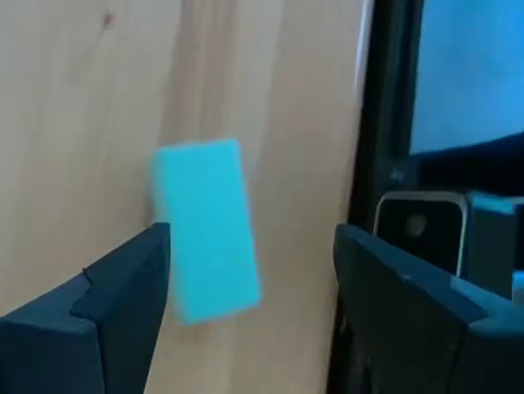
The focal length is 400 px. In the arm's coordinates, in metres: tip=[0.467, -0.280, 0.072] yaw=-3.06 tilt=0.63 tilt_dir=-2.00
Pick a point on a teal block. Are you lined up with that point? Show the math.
Teal block: at (207, 231)
Spot straight below the gripper: (200, 249)
Error right in the image ≈ 0.003 m
Error up in the image ≈ 0.007 m
Image right, in the arm's axes = (cos(yaw), sin(yaw)) = (cos(-3.06), sin(-3.06)) = (-0.997, -0.082)
Image up, in the arm's axes = (-sin(yaw), cos(yaw)) = (0.082, -0.997)
Move = error right × image right + error up × image up = 0.003 × (-0.997, -0.082) + 0.007 × (0.082, -0.997) = (-0.002, -0.007) m
Target = tip + move = (0.467, -0.280) + (-0.002, -0.007) = (0.465, -0.287) m
Length of the move = √((-0.002)² + (-0.007)²) = 0.007 m
Lined up (within 0.02 m)? 0.007 < 0.02, so yes
